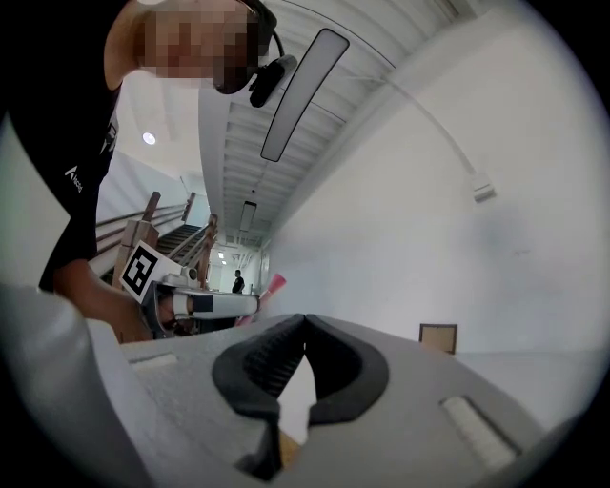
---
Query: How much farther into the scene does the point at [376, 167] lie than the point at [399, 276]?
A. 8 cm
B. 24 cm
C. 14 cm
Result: B.
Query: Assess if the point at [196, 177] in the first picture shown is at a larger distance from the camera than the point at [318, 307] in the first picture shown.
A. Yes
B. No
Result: A.
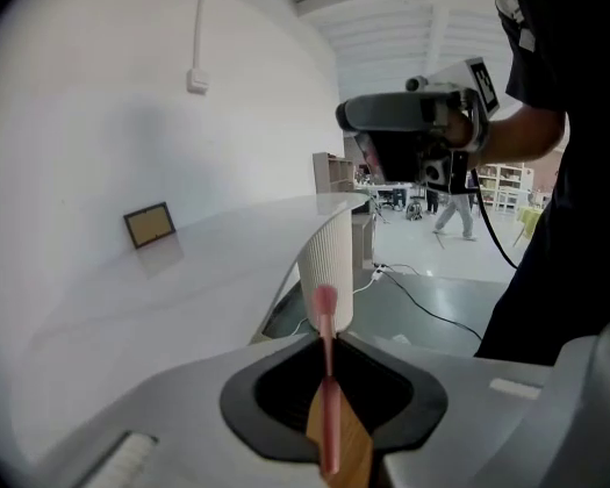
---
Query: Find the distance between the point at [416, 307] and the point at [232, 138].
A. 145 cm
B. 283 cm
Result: A.
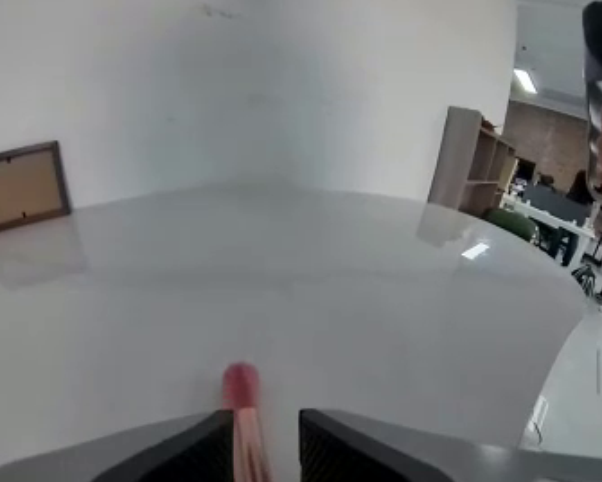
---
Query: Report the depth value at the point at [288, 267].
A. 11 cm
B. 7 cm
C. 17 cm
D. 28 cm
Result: D.
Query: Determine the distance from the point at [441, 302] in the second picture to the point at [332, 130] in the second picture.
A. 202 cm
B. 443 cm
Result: A.
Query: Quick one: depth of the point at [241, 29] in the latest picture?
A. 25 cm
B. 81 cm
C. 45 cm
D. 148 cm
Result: C.
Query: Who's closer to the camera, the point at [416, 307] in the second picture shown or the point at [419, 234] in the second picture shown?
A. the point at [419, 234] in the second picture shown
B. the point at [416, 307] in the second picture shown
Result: B.
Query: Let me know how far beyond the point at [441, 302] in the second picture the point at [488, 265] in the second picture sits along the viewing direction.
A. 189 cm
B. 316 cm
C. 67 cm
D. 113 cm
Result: C.
